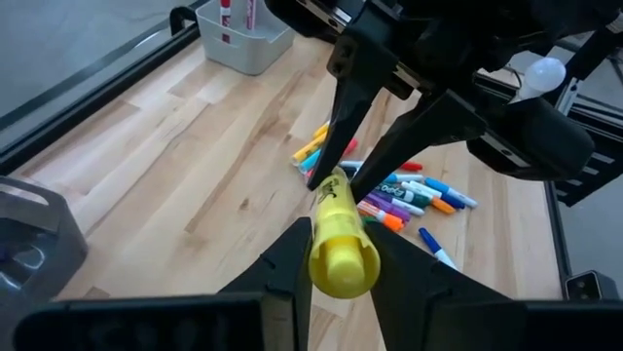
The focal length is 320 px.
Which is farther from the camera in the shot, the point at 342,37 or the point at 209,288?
the point at 209,288

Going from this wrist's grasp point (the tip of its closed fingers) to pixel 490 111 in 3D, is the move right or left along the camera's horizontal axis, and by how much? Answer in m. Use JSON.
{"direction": "right", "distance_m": 0.080}

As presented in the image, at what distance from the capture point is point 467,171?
543 millimetres

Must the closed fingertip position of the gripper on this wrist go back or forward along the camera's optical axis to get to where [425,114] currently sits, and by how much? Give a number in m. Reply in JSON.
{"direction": "forward", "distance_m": 0.043}

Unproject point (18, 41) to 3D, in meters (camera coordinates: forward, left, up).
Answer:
(1.792, 1.697, 0.784)

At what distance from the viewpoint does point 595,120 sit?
68.5 cm

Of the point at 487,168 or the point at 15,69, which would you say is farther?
the point at 15,69

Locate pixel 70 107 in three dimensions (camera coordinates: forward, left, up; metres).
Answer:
(0.449, 0.351, 0.102)

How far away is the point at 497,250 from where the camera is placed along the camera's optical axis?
45.1 cm

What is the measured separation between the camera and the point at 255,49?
554 millimetres

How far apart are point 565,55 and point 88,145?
2.819 feet

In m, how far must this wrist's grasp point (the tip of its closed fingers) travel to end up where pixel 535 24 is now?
0.107

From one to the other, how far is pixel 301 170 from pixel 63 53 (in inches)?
82.00

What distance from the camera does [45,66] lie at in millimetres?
1714

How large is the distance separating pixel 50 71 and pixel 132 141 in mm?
1794

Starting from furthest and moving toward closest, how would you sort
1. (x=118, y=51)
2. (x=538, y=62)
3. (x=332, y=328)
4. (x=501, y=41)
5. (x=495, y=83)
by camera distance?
(x=118, y=51) > (x=495, y=83) > (x=538, y=62) > (x=332, y=328) > (x=501, y=41)

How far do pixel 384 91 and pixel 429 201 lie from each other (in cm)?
27.6

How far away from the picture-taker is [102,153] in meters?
0.433

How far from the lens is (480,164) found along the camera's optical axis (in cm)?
56.0

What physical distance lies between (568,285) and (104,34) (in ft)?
8.245

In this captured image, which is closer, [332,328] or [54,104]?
[332,328]

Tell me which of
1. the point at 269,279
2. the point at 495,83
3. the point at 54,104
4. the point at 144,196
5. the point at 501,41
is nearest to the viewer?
the point at 269,279

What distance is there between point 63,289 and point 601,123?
98.7cm

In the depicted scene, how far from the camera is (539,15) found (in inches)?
4.47

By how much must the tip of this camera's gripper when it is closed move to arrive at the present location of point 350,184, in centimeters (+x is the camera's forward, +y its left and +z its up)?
(5.8, -0.9, 1.6)

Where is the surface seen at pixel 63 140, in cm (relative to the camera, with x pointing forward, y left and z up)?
(43.4, 34.8, 5.2)

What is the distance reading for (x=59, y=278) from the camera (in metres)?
0.310
